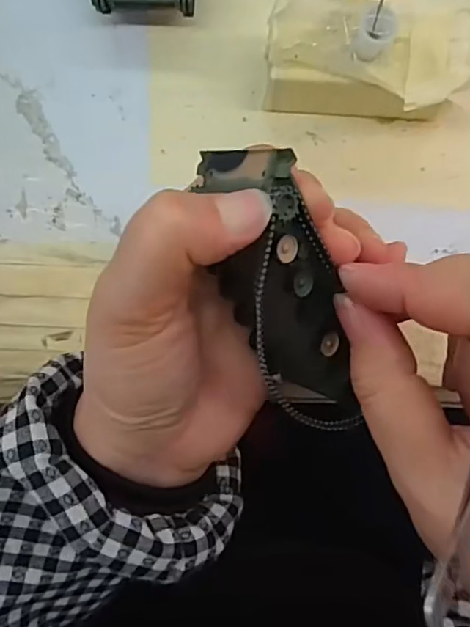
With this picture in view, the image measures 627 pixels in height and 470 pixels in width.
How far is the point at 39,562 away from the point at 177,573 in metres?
0.05

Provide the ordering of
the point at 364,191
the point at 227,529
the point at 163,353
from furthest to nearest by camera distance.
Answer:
the point at 364,191
the point at 227,529
the point at 163,353

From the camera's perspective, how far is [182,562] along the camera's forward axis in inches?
7.43

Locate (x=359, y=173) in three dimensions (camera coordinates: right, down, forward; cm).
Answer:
(5.7, -6.4, 25.8)

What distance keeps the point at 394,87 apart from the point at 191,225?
0.13 m

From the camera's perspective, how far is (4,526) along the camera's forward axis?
19.3 cm

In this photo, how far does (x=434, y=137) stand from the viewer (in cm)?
26.0

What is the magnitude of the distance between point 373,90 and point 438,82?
2.5 cm

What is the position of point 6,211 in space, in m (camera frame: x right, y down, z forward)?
(-0.107, -0.047, 0.256)

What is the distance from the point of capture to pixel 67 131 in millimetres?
259

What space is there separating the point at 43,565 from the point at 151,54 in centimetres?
22.3

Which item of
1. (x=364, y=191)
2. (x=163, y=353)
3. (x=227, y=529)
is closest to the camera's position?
(x=163, y=353)

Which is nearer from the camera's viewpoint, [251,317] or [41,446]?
[41,446]

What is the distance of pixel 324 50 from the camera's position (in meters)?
0.23

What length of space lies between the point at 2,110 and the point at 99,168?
2.10 inches

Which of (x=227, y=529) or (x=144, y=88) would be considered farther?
(x=144, y=88)

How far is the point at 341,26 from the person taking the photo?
0.23m

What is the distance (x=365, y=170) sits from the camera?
258 millimetres

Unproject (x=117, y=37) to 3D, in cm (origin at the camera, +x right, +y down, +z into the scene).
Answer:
(-5.5, -12.9, 26.0)

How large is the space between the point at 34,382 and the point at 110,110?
0.455ft

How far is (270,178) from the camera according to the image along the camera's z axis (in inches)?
6.09

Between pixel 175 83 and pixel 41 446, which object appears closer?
pixel 41 446

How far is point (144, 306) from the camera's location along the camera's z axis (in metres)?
0.15
